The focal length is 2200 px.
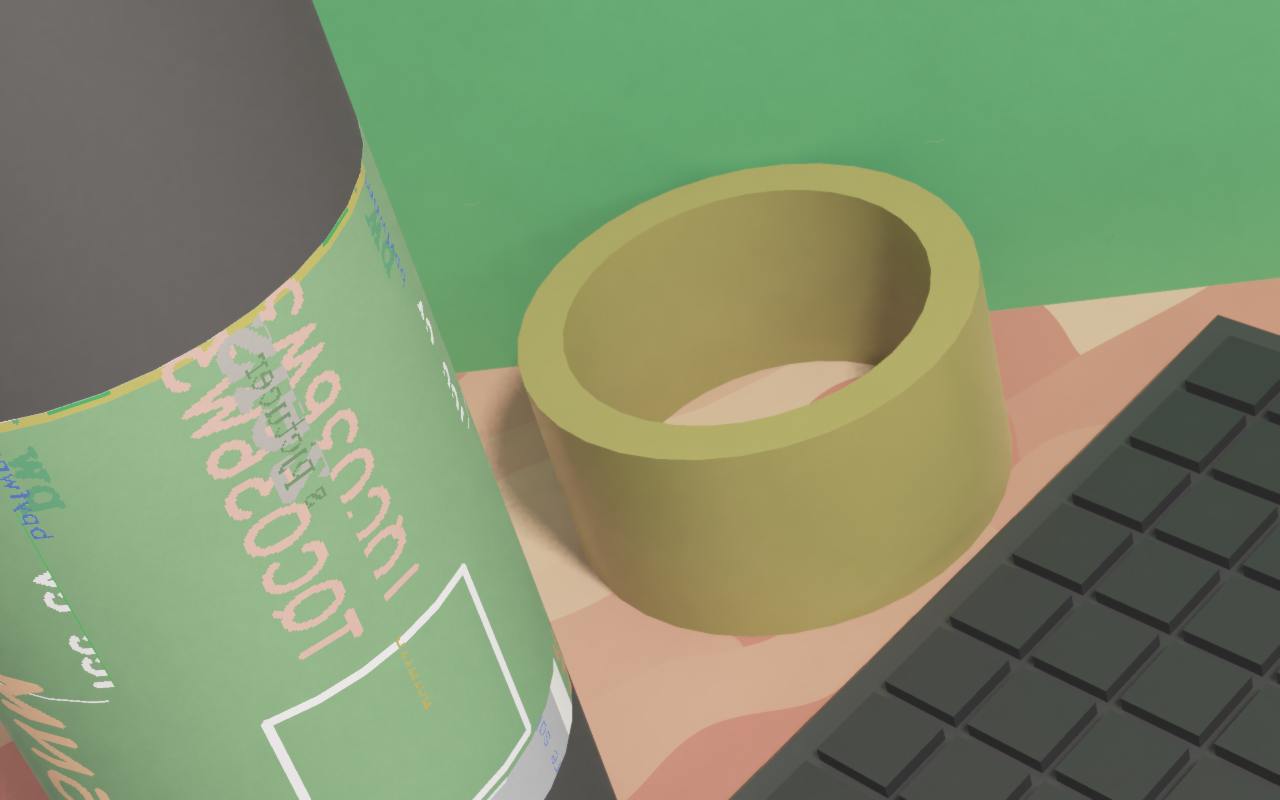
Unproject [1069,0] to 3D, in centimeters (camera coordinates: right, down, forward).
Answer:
(8.7, -8.1, 44.6)

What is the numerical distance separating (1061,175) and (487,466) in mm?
178

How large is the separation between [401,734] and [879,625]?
130mm

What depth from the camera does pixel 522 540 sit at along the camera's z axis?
1.571ft

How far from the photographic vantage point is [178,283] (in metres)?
0.279

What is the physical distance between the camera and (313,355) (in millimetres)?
298

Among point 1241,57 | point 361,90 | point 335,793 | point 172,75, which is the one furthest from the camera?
point 361,90

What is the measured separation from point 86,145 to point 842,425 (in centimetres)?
18.1

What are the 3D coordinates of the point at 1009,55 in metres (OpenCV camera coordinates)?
(0.077, -0.072, 0.456)

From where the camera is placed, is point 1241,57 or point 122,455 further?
point 1241,57

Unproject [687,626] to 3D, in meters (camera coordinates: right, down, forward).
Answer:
(0.010, 0.046, 0.445)

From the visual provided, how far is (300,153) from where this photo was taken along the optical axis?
290mm

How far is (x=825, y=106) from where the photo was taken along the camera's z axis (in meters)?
0.470

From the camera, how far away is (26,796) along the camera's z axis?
1.493ft

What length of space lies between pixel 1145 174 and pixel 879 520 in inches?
4.17

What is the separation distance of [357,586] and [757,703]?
0.425ft

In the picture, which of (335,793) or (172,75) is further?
(335,793)

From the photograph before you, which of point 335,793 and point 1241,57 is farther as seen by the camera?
point 1241,57

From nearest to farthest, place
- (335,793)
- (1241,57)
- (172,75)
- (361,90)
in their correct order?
(172,75)
(335,793)
(1241,57)
(361,90)

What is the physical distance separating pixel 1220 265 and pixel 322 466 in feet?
0.825

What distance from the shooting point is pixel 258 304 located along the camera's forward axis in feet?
0.946

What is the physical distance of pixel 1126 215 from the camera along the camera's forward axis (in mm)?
479

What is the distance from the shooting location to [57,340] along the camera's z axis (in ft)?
0.904
